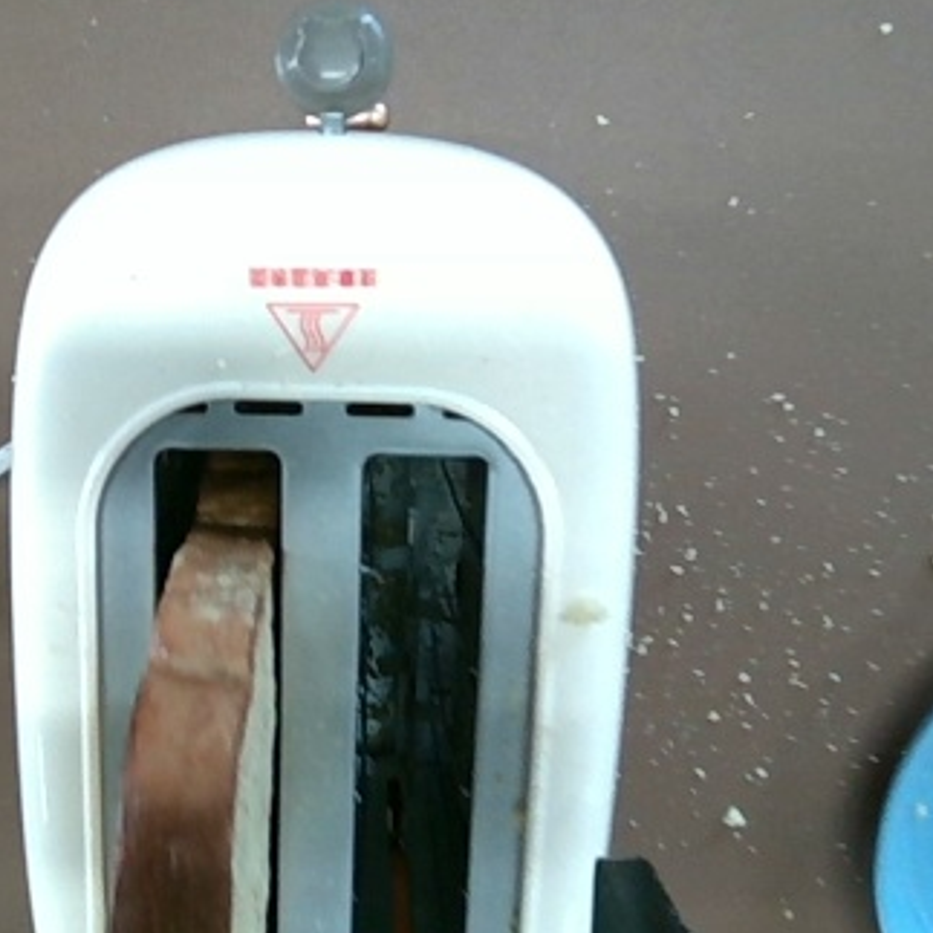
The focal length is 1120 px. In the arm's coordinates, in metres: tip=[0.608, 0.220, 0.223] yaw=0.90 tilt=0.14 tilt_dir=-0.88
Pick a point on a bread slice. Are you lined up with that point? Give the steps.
Bread slice: pixel (192, 896)
Going straight down, the gripper lands at: (304, 687)
Offset right in the image ~ -0.012 m
Offset up in the image ~ -0.002 m
Image right, in the arm's axes = (cos(yaw), sin(yaw)) = (cos(0.90), sin(0.90)) = (0.622, 0.783)
Image up, in the arm's axes = (-sin(yaw), cos(yaw)) = (-0.783, 0.622)
Move = offset right * image right + offset up * image up = -0.012 * (0.622, 0.783) + (-0.002) * (-0.783, 0.622) = (-0.006, -0.011) m
New position = tip + move = (0.608, 0.220) + (-0.006, -0.011) = (0.602, 0.209) m
Length of the move = sqrt((-0.006)**2 + (-0.011)**2) = 0.013 m
Lined up (within 0.02 m)? 0.013 < 0.02, so yes
